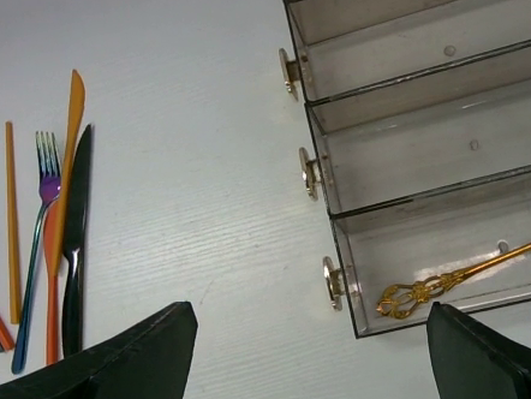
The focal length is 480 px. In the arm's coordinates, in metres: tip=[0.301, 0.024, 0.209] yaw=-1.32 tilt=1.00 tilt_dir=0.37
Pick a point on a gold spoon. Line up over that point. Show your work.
Gold spoon: pixel (530, 249)
Where the gripper would land: (365, 311)
Offset right in the picture ≈ 0.117 m
Offset up in the picture ≈ 0.043 m
Picture right, in the arm's axes = (cos(yaw), sin(yaw)) = (cos(-1.32), sin(-1.32)) = (0.248, -0.969)
Picture up, in the arm's axes = (-sin(yaw), cos(yaw)) = (0.969, 0.248)
Move = offset right · picture right + offset up · picture up = 0.117 · (0.248, -0.969) + 0.043 · (0.969, 0.248) = (0.071, -0.103) m
Target = tip + move = (0.301, 0.024) + (0.071, -0.103) = (0.372, -0.079) m
Distance to move = √(0.071² + (-0.103)²) = 0.125 m
Lined up to begin with (within 0.02 m)? 0.125 ≥ 0.02, so no
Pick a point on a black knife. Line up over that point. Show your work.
Black knife: pixel (76, 236)
Where the gripper would land: (365, 311)
Offset right in the picture ≈ -0.246 m
Offset up in the picture ≈ 0.065 m
Picture right, in the arm's axes = (cos(yaw), sin(yaw)) = (cos(-1.32), sin(-1.32)) = (0.248, -0.969)
Picture up, in the arm's axes = (-sin(yaw), cos(yaw)) = (0.969, 0.248)
Move = offset right · picture right + offset up · picture up = -0.246 · (0.248, -0.969) + 0.065 · (0.969, 0.248) = (0.002, 0.254) m
Target = tip + move = (0.301, 0.024) + (0.002, 0.254) = (0.303, 0.278) m
Distance to move = √(0.002² + 0.254²) = 0.254 m
Lined up to begin with (within 0.02 m)? 0.254 ≥ 0.02, so no
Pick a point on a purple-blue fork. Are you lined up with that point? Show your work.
Purple-blue fork: pixel (37, 236)
Where the gripper would land: (365, 311)
Offset right in the picture ≈ -0.286 m
Offset up in the picture ≈ 0.066 m
Picture right, in the arm's axes = (cos(yaw), sin(yaw)) = (cos(-1.32), sin(-1.32)) = (0.248, -0.969)
Picture up, in the arm's axes = (-sin(yaw), cos(yaw)) = (0.969, 0.248)
Move = offset right · picture right + offset up · picture up = -0.286 · (0.248, -0.969) + 0.066 · (0.969, 0.248) = (-0.007, 0.294) m
Target = tip + move = (0.301, 0.024) + (-0.007, 0.294) = (0.294, 0.318) m
Distance to move = √((-0.007)² + 0.294²) = 0.294 m
Lined up (within 0.02 m)? 0.294 ≥ 0.02, so no
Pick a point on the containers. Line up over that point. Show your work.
Containers: pixel (469, 82)
Where the gripper would land: (365, 311)
Offset right in the picture ≈ 0.080 m
Offset up in the picture ≈ 0.162 m
Picture right, in the arm's axes = (cos(yaw), sin(yaw)) = (cos(-1.32), sin(-1.32)) = (0.248, -0.969)
Picture up, in the arm's axes = (-sin(yaw), cos(yaw)) = (0.969, 0.248)
Move = offset right · picture right + offset up · picture up = 0.080 · (0.248, -0.969) + 0.162 · (0.969, 0.248) = (0.177, -0.037) m
Target = tip + move = (0.301, 0.024) + (0.177, -0.037) = (0.478, -0.013) m
Distance to move = √(0.177² + (-0.037)²) = 0.181 m
Lined up to begin with (within 0.02 m)? 0.181 ≥ 0.02, so no
